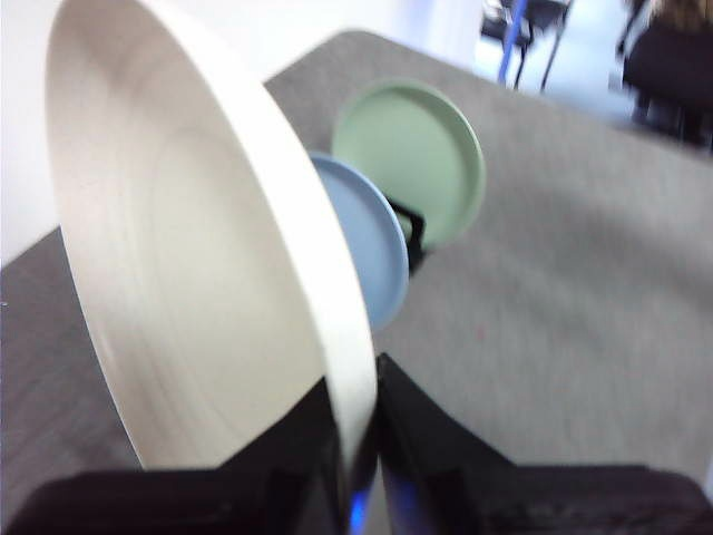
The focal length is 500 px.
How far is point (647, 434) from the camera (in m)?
0.511
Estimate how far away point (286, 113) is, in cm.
81.5
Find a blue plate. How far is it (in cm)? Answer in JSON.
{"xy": [368, 217], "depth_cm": 48.2}
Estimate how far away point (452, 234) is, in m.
0.580
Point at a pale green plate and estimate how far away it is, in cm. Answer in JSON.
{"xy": [402, 133], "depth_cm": 58.3}
